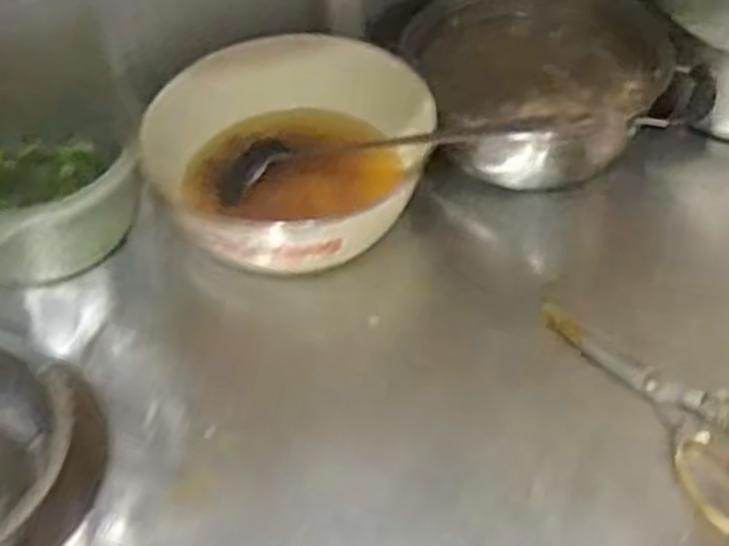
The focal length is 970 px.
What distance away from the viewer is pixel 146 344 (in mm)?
654

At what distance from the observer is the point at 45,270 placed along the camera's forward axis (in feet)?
2.146

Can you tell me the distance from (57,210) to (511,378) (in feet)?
1.022

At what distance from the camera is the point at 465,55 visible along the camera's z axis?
763 millimetres

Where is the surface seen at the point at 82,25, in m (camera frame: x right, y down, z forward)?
(-0.204, -0.179, 0.681)

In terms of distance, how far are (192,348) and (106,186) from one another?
0.408 feet

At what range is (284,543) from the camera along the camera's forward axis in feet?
1.807

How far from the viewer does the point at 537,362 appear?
619mm

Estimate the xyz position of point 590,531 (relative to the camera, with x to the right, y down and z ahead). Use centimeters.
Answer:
(12.4, 14.2, 54.8)

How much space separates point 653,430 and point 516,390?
0.082 m

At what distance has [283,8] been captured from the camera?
2.530 feet

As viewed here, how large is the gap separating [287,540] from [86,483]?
12.7 cm

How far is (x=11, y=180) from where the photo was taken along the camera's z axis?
71.6cm

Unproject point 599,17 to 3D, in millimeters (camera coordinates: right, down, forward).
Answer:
(183, -201, 756)

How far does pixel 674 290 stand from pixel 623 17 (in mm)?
239

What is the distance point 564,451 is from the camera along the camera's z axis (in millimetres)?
577

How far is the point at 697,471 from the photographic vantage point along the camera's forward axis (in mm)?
565

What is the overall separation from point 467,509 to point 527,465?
0.149 ft
